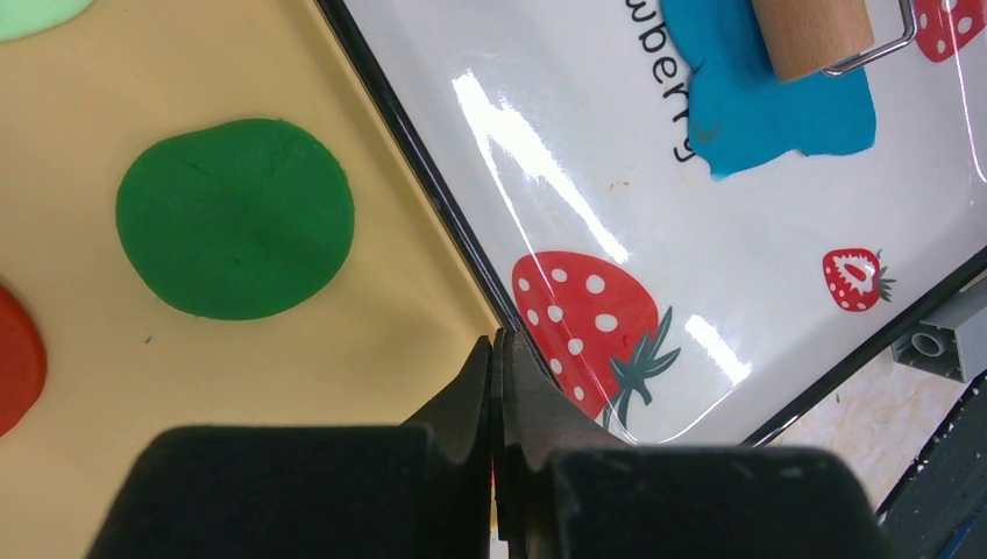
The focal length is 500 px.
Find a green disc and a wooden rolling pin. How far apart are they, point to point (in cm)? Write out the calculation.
Green disc: at (234, 198), depth ≈ 14.7 cm
Wooden rolling pin: at (817, 32), depth ≈ 17.1 cm
Offset in the image plane ≈ 19.7 cm
Depth offset = 17.1 - 14.7 = 2.4 cm
Straight-line distance = sqrt(offset in the image plane^2 + depth offset^2) = sqrt(19.7^2 + 2.4^2) = 19.8 cm
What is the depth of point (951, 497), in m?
0.290
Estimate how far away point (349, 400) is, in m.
0.172
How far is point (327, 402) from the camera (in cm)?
17.0
